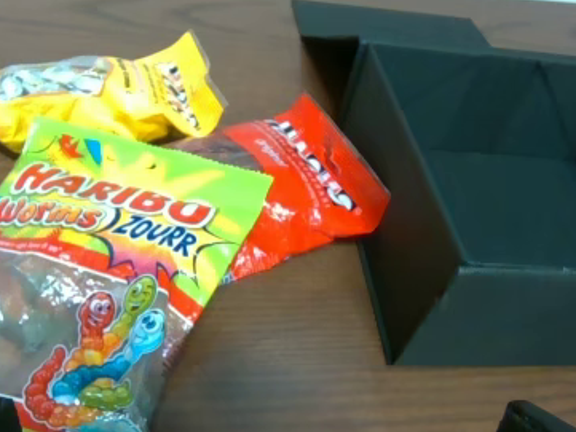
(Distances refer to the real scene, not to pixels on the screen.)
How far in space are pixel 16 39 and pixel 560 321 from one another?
0.426 meters

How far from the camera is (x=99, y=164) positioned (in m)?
0.274

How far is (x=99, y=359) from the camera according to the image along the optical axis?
7.93 inches

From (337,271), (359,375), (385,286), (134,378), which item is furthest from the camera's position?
(337,271)

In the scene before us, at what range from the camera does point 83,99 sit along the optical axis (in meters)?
0.306

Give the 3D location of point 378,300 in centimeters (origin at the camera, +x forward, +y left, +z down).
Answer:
(27.9, -4.8, 4.6)

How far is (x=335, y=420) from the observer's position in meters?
0.232

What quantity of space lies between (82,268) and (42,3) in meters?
0.343

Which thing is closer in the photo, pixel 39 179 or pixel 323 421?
pixel 323 421

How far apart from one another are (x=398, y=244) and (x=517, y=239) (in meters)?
0.121

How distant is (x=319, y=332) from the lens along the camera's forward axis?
0.868ft

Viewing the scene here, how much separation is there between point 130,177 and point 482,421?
0.695 feet

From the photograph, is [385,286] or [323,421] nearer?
[323,421]

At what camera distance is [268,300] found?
0.272 metres

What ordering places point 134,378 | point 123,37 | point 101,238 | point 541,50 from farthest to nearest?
point 541,50 → point 123,37 → point 101,238 → point 134,378

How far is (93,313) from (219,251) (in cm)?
6.2

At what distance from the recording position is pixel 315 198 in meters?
0.288

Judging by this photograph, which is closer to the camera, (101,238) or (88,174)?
(101,238)

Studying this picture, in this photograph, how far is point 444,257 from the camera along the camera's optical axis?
21.8cm

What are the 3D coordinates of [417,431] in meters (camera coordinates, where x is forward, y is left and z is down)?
(0.236, -0.059, 0.099)

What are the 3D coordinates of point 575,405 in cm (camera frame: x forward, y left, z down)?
(26.2, -14.3, 9.5)

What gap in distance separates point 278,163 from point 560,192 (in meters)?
0.222

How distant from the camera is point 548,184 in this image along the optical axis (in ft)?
1.282
